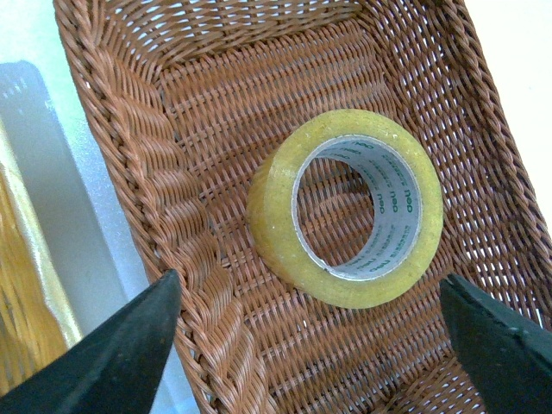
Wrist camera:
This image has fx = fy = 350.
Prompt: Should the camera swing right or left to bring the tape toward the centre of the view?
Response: Right

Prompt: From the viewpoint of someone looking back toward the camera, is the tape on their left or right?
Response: Left

